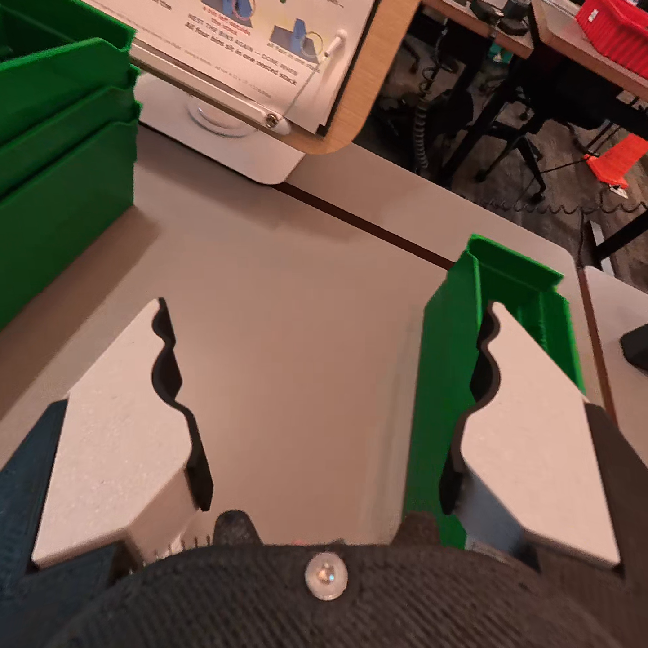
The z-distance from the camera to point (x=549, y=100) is 180.3 centimetres.
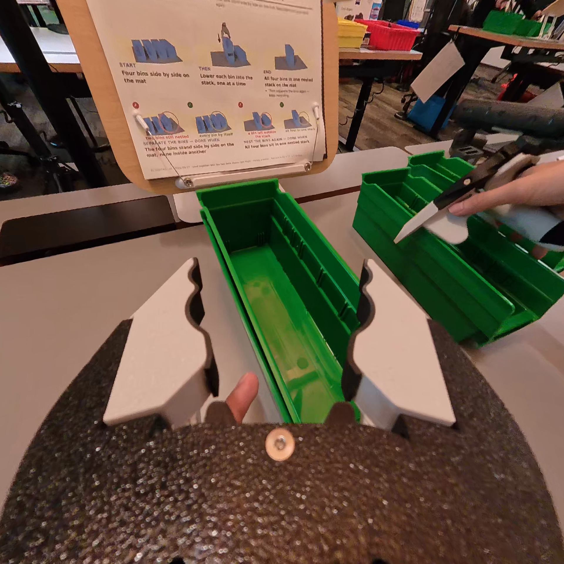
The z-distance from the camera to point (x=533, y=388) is 29.6 centimetres.
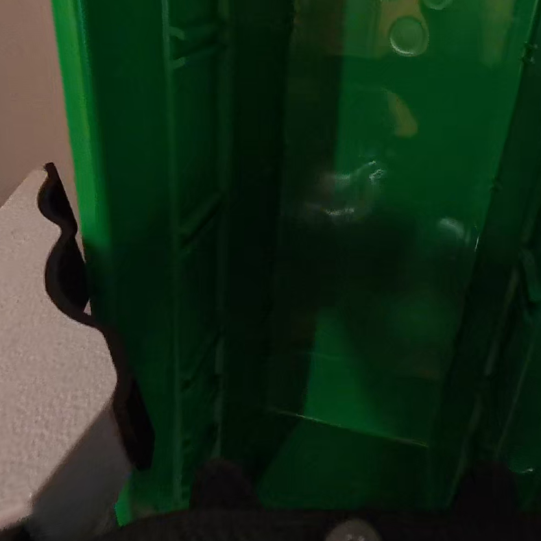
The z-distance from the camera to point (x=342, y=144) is 16.2 centimetres.
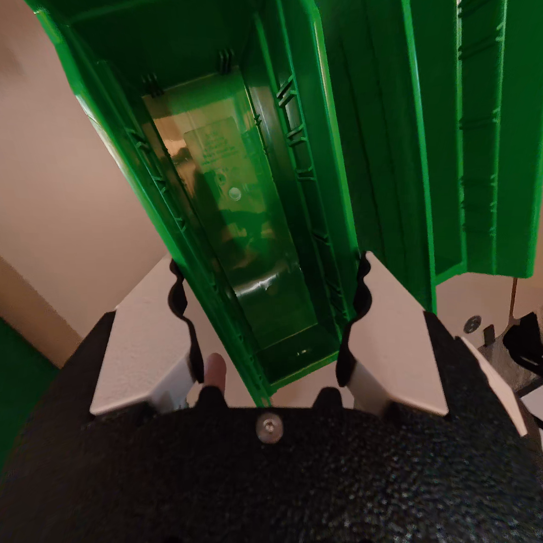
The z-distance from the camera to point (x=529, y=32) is 13.3 centimetres.
